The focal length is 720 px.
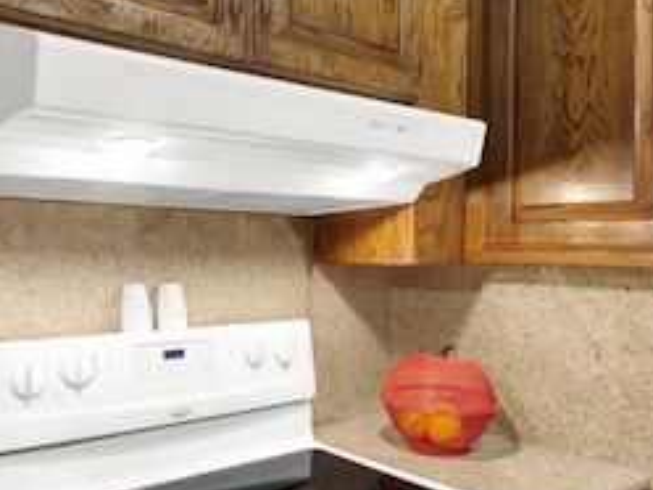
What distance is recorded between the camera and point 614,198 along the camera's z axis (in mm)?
1407

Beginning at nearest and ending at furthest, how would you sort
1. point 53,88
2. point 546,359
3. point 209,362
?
point 53,88
point 209,362
point 546,359

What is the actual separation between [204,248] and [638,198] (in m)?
0.82

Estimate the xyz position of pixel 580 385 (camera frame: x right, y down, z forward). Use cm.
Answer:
(51, 29, 157)

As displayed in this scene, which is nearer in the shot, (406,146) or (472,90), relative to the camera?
(406,146)

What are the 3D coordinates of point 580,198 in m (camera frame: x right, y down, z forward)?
(0.47, -0.09, 1.44)

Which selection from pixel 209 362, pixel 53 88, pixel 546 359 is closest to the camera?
pixel 53 88

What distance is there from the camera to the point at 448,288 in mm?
1773

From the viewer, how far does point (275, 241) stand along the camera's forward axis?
1601 millimetres

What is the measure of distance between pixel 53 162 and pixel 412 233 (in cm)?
75

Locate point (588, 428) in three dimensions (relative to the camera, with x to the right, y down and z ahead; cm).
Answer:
(52, 37, 157)

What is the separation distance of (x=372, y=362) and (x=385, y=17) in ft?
2.83

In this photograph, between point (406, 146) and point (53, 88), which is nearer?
point (53, 88)

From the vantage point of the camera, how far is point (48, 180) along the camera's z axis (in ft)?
3.34

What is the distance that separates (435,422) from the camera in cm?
148

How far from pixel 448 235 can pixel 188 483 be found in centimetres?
73

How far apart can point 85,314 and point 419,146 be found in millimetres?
662

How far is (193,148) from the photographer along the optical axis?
105 cm

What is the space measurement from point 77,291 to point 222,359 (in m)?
0.31

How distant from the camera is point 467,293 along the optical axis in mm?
1738

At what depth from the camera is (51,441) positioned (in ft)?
3.70

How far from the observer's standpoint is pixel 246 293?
154 centimetres

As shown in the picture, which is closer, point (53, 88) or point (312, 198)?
point (53, 88)
